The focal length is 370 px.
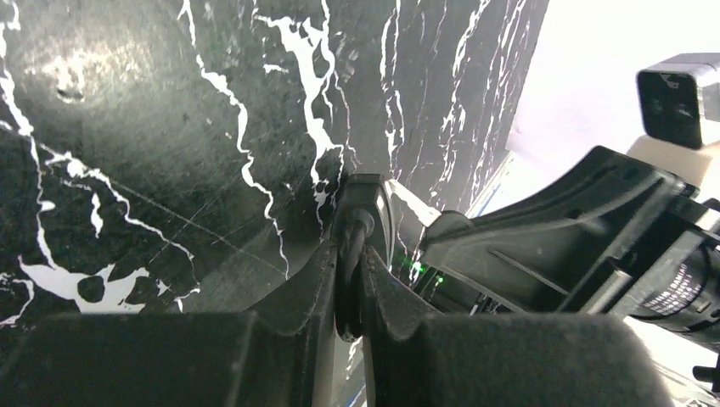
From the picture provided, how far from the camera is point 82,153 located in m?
0.086

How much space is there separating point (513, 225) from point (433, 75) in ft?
0.346

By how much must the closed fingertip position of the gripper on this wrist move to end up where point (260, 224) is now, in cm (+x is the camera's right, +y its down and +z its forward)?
(-3.6, -1.1, 0.1)

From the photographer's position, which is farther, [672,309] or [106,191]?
[672,309]

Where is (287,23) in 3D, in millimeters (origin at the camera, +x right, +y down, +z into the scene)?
(-22, -61, 120)

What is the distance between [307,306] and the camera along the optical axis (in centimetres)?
8.2

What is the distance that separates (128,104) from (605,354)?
10.4 cm

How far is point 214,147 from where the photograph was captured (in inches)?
4.57

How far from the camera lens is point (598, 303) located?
7.36 inches

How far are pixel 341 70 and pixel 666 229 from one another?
0.177 meters

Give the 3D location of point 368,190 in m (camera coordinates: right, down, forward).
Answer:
(0.007, -0.008, 0.171)

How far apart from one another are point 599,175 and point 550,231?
0.042 m

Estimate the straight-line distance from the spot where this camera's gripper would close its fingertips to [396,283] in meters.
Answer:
0.053

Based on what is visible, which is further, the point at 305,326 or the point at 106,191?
the point at 106,191

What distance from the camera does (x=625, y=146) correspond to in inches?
19.61

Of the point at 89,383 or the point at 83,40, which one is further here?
the point at 83,40

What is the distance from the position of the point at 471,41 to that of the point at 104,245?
0.860 feet

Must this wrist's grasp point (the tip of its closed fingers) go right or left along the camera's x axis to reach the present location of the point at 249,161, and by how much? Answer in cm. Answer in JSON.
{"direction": "left", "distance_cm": 3.5}

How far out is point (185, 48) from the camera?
3.78 inches

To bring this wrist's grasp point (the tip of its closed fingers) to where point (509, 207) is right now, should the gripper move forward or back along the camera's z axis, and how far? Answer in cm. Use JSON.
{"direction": "forward", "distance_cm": 6.7}

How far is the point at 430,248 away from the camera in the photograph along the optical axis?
8.12 inches

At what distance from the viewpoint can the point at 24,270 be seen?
0.085 metres

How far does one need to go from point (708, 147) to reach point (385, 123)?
6.58 inches

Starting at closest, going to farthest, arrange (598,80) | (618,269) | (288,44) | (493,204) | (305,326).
(305,326) < (288,44) < (618,269) < (598,80) < (493,204)

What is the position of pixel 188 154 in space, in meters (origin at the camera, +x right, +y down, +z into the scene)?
(-0.049, -0.016, 0.109)

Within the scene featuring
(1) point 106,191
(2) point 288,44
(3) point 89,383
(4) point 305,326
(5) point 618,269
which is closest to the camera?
(3) point 89,383

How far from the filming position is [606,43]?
0.444m
